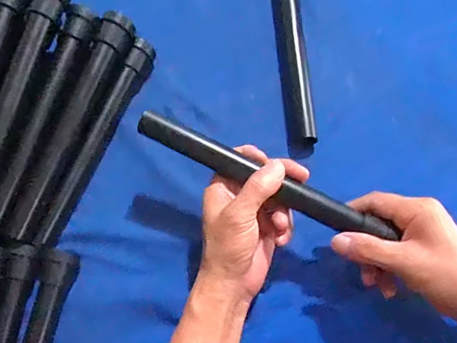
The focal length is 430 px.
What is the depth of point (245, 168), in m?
0.369
